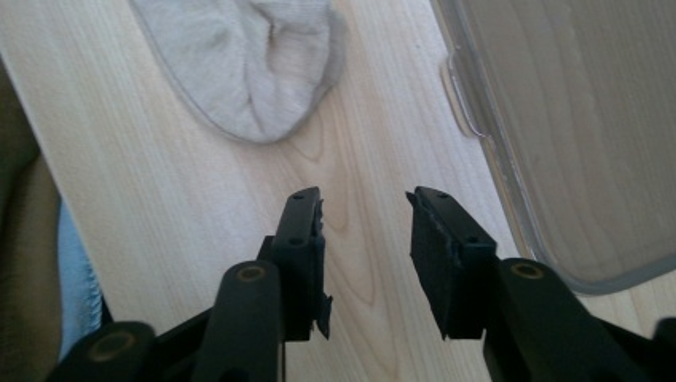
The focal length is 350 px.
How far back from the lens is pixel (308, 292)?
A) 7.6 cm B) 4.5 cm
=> A)
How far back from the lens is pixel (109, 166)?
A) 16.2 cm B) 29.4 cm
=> A)
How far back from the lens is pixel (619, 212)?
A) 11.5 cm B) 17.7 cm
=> B)
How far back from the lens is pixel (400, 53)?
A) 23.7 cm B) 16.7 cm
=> B)
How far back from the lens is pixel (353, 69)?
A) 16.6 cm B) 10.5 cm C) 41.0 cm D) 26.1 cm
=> A)
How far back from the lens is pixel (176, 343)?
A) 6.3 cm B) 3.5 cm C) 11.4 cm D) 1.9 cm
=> A)
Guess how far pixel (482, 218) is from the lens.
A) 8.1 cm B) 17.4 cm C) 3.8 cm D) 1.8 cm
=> B)
